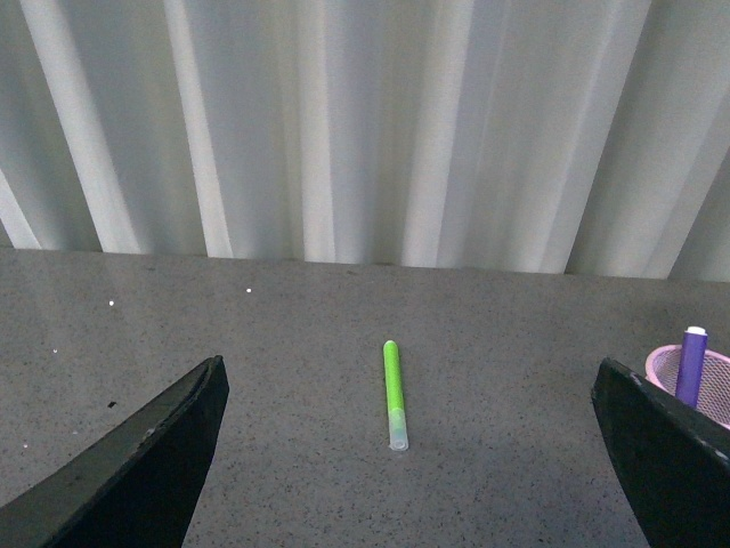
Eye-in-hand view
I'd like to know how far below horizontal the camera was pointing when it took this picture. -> Approx. 31 degrees.
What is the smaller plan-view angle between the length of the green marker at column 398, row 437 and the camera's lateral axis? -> Approx. 89 degrees.
